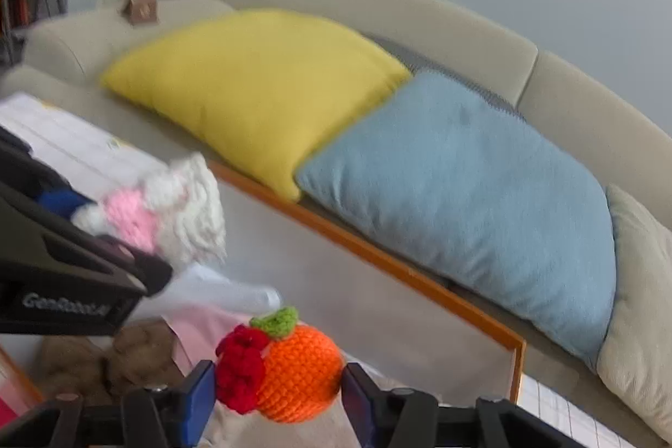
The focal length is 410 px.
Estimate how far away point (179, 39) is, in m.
0.568
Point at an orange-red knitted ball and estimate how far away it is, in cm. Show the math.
Pixel: (303, 364)
Edge pixels: (291, 422), (310, 327)
Size in pixels = sqrt((310 - 291)^2 + (422 - 327)^2) = 97 px
Real size ≈ 3.4 cm
Depth = focal length * real size / size in pixels = 410 * 3.4 / 97 = 14.4 cm
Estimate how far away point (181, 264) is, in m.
0.171
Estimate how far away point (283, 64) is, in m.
0.520
